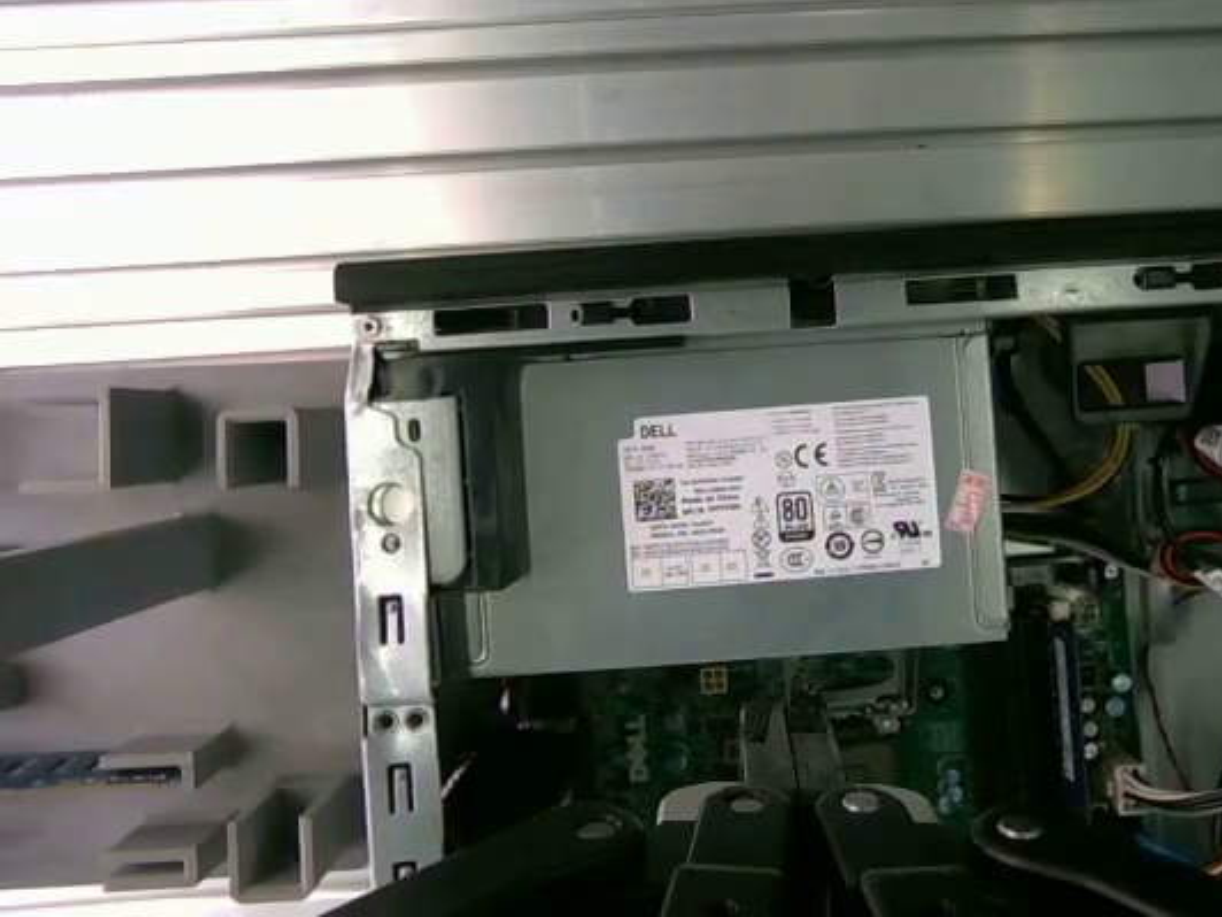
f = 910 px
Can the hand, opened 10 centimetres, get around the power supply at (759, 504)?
Yes
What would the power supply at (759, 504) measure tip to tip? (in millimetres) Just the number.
113
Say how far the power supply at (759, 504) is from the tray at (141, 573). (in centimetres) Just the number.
24.3
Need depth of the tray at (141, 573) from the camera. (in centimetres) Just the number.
32.2
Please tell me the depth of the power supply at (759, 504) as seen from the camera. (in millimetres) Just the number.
224
